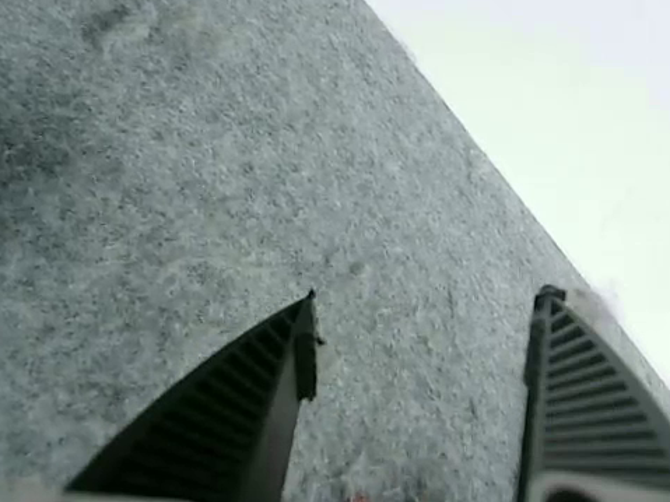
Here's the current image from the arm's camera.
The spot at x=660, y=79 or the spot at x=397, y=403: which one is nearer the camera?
the spot at x=397, y=403

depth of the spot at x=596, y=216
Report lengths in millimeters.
483 mm

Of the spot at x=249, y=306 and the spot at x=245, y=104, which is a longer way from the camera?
the spot at x=245, y=104

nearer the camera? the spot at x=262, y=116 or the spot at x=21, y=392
the spot at x=21, y=392

